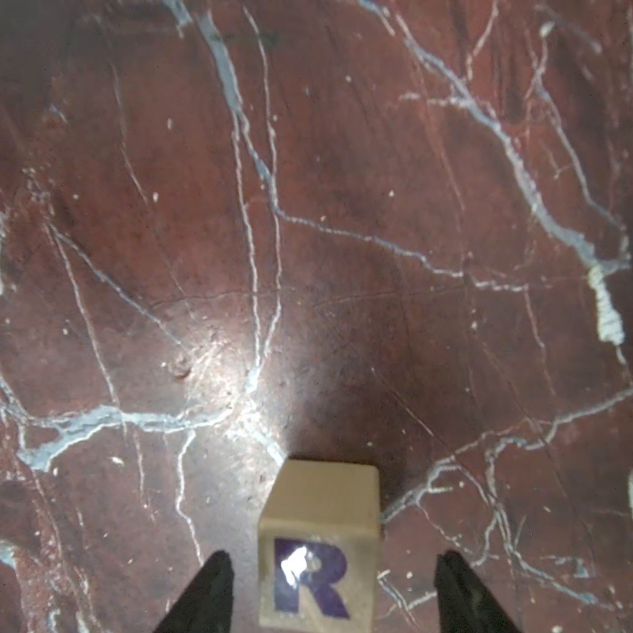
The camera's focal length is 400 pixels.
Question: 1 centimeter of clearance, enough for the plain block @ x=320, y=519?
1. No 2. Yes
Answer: 1

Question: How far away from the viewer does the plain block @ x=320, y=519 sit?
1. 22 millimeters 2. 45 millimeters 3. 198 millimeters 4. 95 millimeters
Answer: 4

